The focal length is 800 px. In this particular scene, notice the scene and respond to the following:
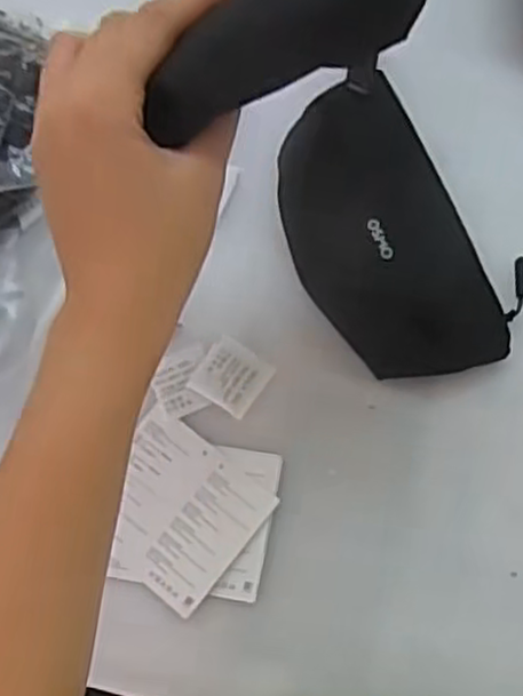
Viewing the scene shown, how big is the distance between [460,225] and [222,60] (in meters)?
0.21

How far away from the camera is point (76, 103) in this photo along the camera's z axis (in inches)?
12.54

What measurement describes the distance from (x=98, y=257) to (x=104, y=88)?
0.06 m

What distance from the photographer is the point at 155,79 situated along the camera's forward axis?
0.33 meters

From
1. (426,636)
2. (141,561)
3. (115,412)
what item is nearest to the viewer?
(115,412)

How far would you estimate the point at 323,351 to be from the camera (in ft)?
1.63

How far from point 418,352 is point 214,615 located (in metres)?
0.20

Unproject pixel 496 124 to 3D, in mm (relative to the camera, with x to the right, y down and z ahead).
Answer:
(149, -139, 518)

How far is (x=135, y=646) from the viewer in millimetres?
459

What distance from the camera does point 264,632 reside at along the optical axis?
451 millimetres

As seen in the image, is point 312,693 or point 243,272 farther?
point 243,272

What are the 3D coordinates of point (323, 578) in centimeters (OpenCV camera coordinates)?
(3.6, 13.6, 45.6)

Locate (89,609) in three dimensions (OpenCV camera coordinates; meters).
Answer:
(-0.076, 0.117, 0.353)

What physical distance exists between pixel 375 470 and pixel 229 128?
0.21m

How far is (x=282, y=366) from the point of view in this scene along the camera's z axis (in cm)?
50.0

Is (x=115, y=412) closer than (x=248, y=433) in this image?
Yes

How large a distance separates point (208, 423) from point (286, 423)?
47 mm

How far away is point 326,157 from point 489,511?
0.766 ft

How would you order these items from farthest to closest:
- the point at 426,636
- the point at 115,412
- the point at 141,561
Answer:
the point at 141,561, the point at 426,636, the point at 115,412

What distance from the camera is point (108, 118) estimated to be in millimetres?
323

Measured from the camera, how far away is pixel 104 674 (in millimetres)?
451

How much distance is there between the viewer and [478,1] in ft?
1.74
